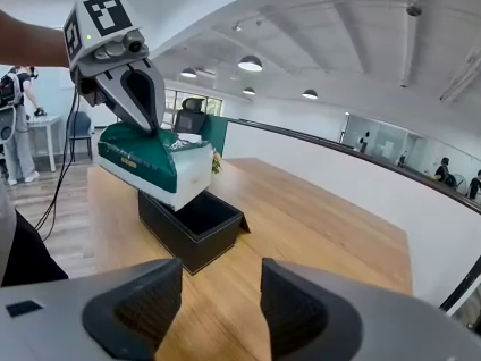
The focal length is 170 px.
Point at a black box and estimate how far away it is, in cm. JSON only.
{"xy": [197, 223], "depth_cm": 42.0}
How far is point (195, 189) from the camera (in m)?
0.213
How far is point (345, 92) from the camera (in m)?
4.494
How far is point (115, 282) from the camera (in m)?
0.066
